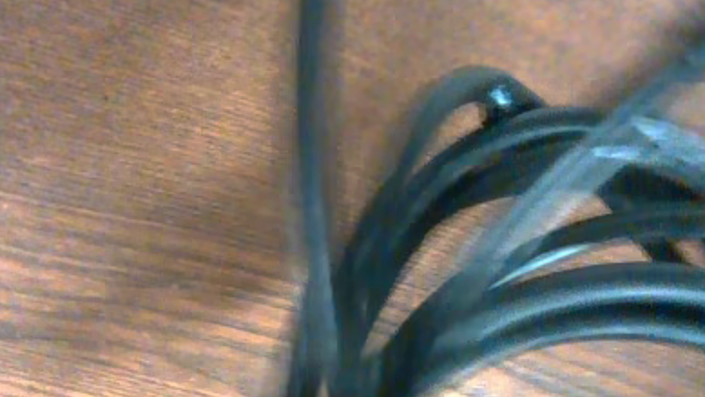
Of pixel x=580, y=361 and pixel x=171, y=124, the one farther from the camera is pixel x=580, y=361.
Pixel x=368, y=252 lies at roughly 0.18 m from the camera.
Pixel x=252, y=185 lies at a distance from pixel x=171, y=124 of about 0.03 m.
The depth of pixel x=19, y=187 is 0.16 m.
The camera's distance to pixel x=448, y=106 comes out to 0.20 m.
Along the camera's viewing axis, pixel x=212, y=113 is 0.18 m out.
Measured from the camera, pixel x=252, y=185 is 0.18 m away.
